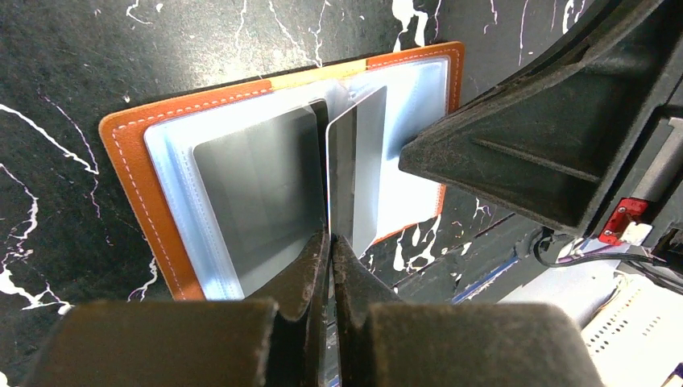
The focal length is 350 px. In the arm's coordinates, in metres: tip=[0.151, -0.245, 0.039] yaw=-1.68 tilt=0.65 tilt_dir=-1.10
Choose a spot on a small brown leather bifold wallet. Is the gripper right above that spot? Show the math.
Small brown leather bifold wallet: at (254, 161)
Where the gripper would land: (303, 212)
Error right in the image: about -0.021 m
Error up in the image: about 0.032 m
Image right, in the arm's axes = (cos(yaw), sin(yaw)) = (cos(-1.68), sin(-1.68)) = (-0.109, -0.994)
Image up, in the arm's axes = (-sin(yaw), cos(yaw)) = (0.994, -0.109)
Move = error right * image right + error up * image up = -0.021 * (-0.109, -0.994) + 0.032 * (0.994, -0.109) = (0.034, 0.017) m
Target = tip + move = (0.151, -0.245) + (0.034, 0.017) = (0.185, -0.228) m
Length of the move = sqrt(0.034^2 + 0.017^2) = 0.038 m
Lined up (within 0.02 m)? 0.038 >= 0.02, so no
